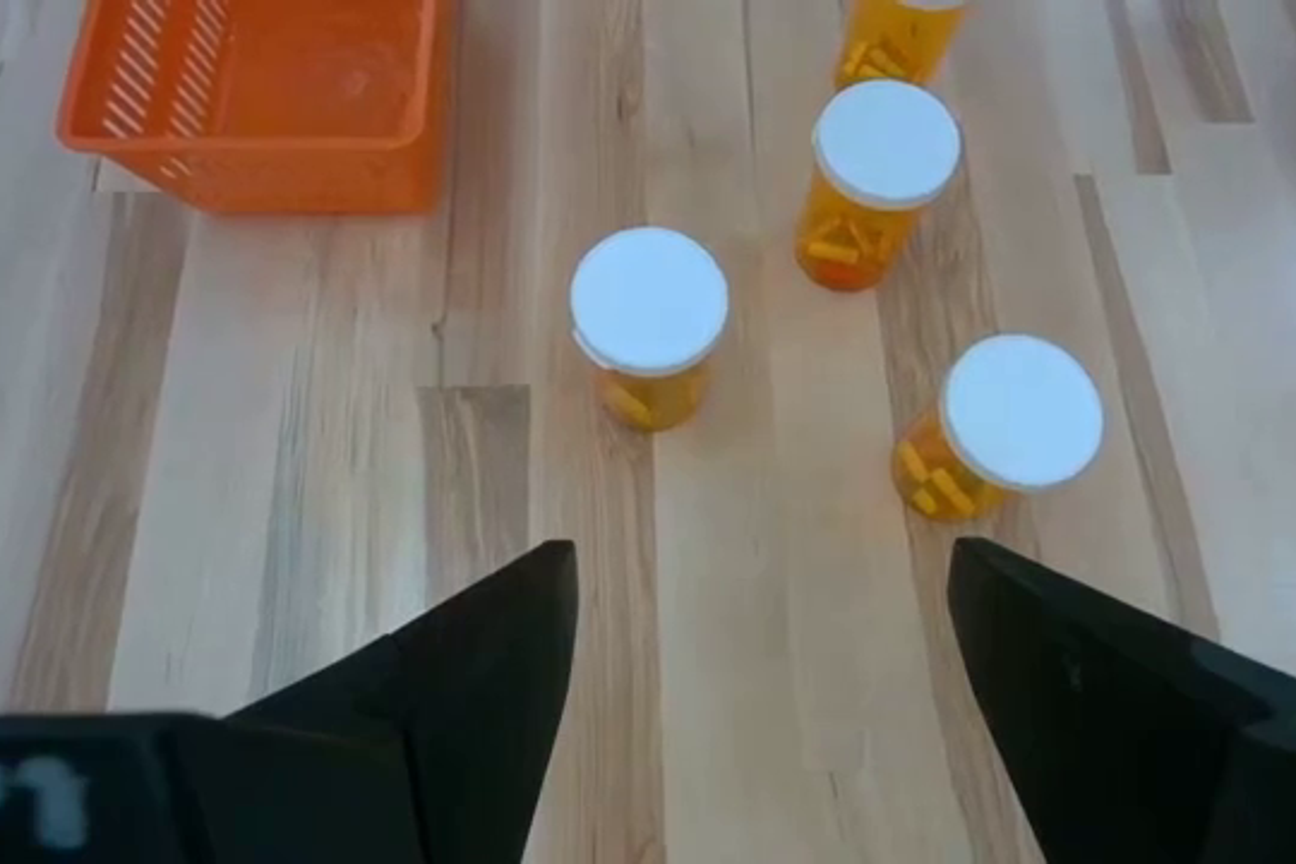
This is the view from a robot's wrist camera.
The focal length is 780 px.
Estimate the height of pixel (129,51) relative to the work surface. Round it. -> Its height is 4 centimeters.
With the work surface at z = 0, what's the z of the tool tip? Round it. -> The drop is 16 centimeters.
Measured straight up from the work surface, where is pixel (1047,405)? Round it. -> It's 7 centimeters up.
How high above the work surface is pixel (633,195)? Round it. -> It's 0 centimeters up.
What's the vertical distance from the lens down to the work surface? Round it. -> It's 26 centimeters up.
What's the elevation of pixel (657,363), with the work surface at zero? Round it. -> Its height is 7 centimeters.
